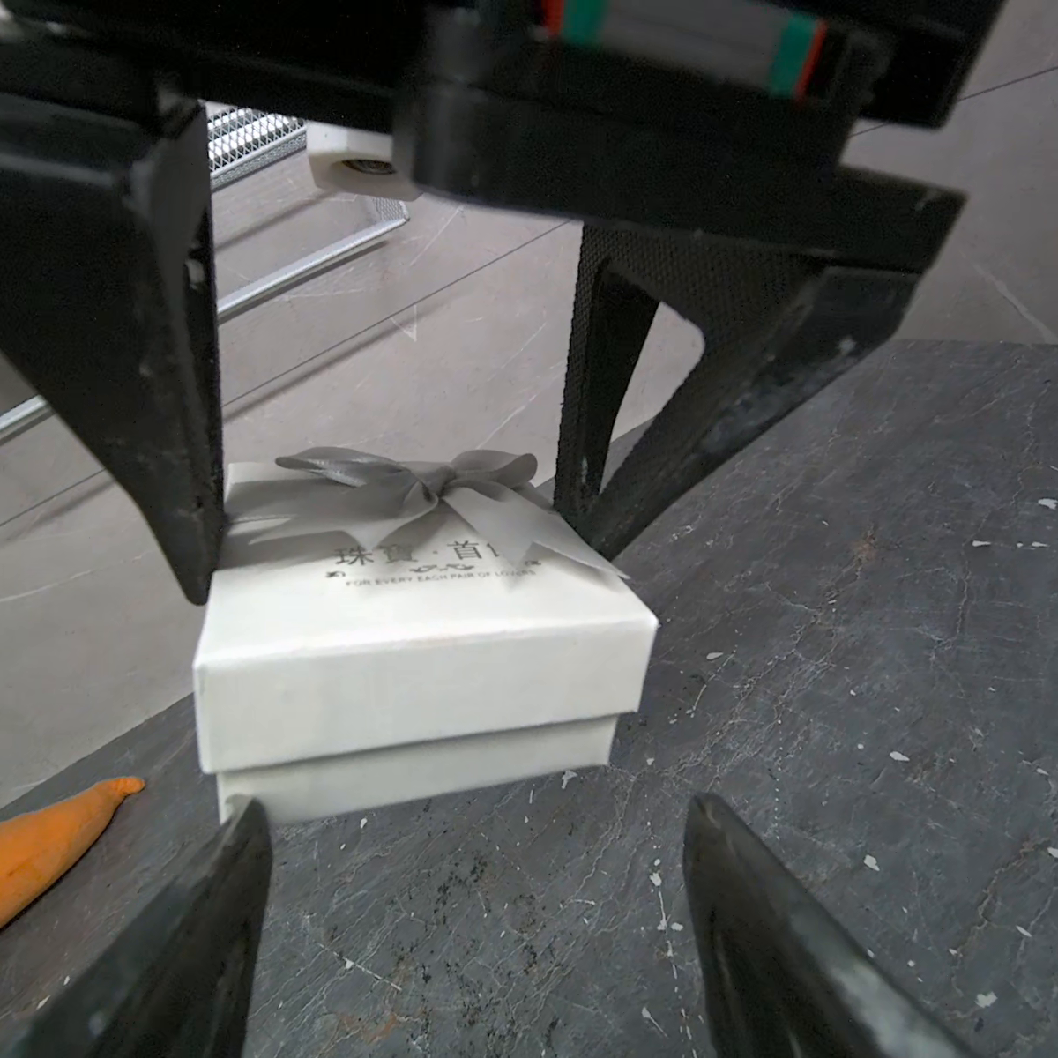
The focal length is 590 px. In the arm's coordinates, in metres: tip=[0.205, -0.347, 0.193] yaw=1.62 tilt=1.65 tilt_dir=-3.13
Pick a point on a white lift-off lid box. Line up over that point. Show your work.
White lift-off lid box: at (418, 661)
Spot straight below the gripper: (476, 840)
Error right in the image: about 0.002 m
Error up in the image: about 0.007 m
Image right, in the arm's axes = (cos(yaw), sin(yaw)) = (cos(1.62), sin(1.62)) = (-0.049, 0.999)
Image up, in the arm's axes = (-sin(yaw), cos(yaw)) = (-0.999, -0.049)
Move = error right * image right + error up * image up = 0.002 * (-0.049, 0.999) + 0.007 * (-0.999, -0.049) = (-0.007, 0.002) m
Goal = tip + move = (0.205, -0.347) + (-0.007, 0.002) = (0.198, -0.345) m
Distance to move = sqrt((-0.007)^2 + 0.002^2) = 0.007 m
Lined up before the move (within 0.02 m)? 0.007 < 0.02, so yes
